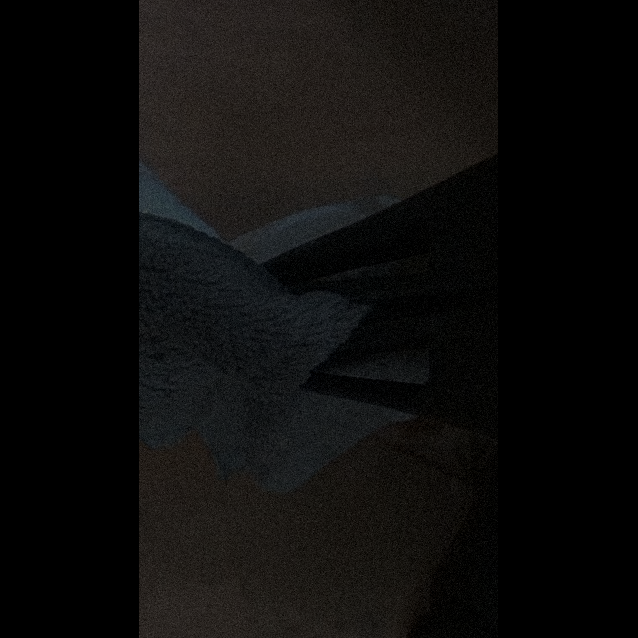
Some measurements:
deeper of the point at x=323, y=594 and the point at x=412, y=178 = point at x=412, y=178
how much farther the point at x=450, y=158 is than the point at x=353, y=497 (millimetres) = 82
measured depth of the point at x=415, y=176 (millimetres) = 562
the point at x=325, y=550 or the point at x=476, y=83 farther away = point at x=476, y=83
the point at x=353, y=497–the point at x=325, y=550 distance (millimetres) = 54
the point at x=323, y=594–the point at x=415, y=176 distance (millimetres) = 406
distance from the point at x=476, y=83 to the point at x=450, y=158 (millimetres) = 102
